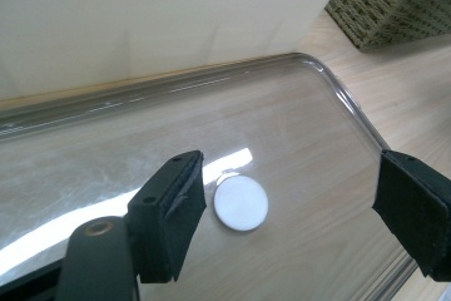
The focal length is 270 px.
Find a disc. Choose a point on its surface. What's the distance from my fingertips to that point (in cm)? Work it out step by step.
Where the fingertips would meet: pixel (288, 168), depth ≈ 11.4 cm
Disc: pixel (241, 202), depth ≈ 17.1 cm
Ahead = object depth - fingertip depth = 17.1 - 11.4 = 5.7 cm
Right of the fingertips ≈ -2.4 cm
Down from the fingertips ≈ 2.5 cm
Distance = √(ahead² + right² + down²) = √(5.7² + (-2.4)² + 2.5²) = 6.7 cm
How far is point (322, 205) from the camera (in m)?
0.20
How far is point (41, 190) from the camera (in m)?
0.14
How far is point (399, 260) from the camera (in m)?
0.20
